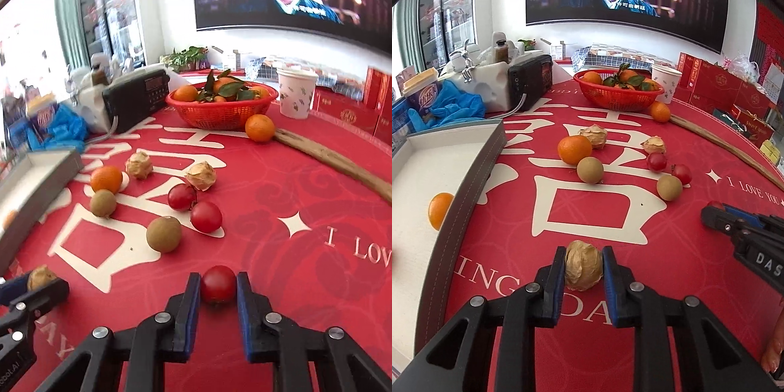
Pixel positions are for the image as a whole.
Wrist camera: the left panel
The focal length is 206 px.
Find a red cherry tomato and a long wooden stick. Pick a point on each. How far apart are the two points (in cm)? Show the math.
Red cherry tomato: pixel (218, 285), depth ≈ 11.3 cm
Long wooden stick: pixel (366, 185), depth ≈ 18.5 cm
Offset across the image ≈ 18.5 cm
Depth offset = 18.5 - 11.3 = 7.2 cm
Distance = √(offset across the image² + depth offset²) = √(18.5² + 7.2²) = 19.9 cm
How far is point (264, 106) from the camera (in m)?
0.24
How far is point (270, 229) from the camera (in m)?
0.16
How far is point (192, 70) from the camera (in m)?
1.47
